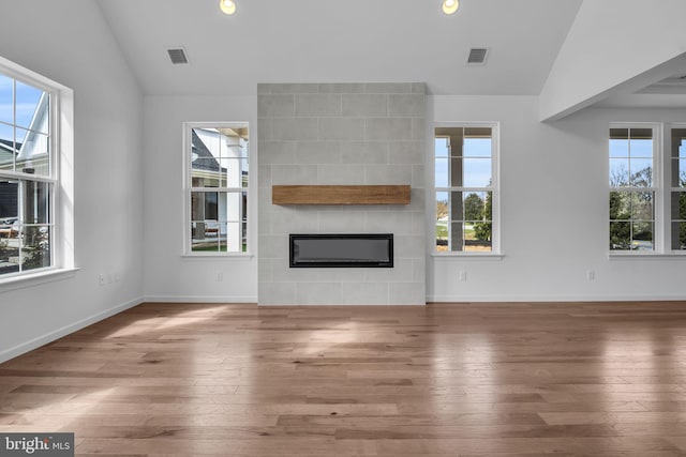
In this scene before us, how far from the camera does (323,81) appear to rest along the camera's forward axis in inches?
202

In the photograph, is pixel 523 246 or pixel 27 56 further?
pixel 523 246

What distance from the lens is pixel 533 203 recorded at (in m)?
5.34

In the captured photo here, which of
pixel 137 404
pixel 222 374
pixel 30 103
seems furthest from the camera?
pixel 30 103

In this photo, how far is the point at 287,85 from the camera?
514 cm

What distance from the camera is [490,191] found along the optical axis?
17.9 feet

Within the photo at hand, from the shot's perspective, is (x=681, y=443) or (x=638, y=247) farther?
(x=638, y=247)

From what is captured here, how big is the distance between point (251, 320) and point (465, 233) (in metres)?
2.97

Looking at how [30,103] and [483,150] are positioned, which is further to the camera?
[483,150]

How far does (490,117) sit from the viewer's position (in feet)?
17.6

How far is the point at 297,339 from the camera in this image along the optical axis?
3688 millimetres

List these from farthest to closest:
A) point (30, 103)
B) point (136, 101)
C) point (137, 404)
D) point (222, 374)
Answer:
point (136, 101), point (30, 103), point (222, 374), point (137, 404)

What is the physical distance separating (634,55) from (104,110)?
5.16 metres

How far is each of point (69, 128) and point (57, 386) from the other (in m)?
2.47

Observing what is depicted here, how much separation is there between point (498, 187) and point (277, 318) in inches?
129

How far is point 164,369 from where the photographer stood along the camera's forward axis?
2941mm

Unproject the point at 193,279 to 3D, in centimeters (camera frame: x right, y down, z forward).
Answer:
(-194, 67, 532)

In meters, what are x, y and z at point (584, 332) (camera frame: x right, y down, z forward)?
(2.31, 0.99, 3.91)

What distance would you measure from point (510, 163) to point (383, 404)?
402 centimetres

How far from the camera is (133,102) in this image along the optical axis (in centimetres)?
506

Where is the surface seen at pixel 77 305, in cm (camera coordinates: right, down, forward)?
(-258, 75, 398)

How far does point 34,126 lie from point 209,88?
210 cm

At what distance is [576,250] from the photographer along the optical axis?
536cm
